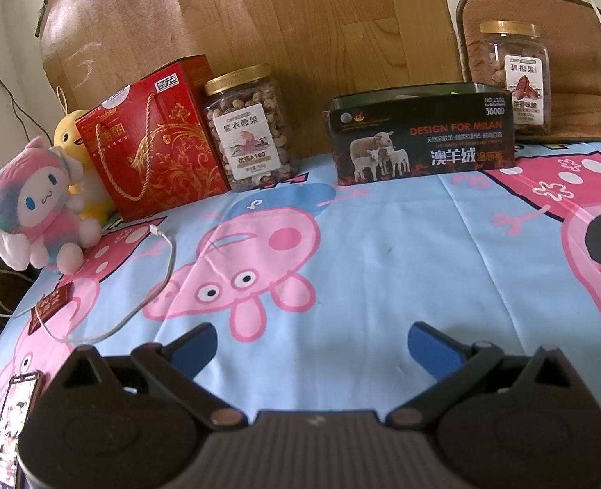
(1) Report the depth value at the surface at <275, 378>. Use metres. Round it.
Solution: 0.15 metres
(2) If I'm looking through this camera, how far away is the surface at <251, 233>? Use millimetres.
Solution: 280 millimetres
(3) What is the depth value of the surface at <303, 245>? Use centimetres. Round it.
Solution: 24 centimetres
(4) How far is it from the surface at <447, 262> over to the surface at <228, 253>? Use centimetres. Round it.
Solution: 18 centimetres
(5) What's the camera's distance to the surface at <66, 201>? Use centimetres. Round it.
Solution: 36 centimetres
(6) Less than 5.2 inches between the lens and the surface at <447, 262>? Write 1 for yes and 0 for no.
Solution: 0
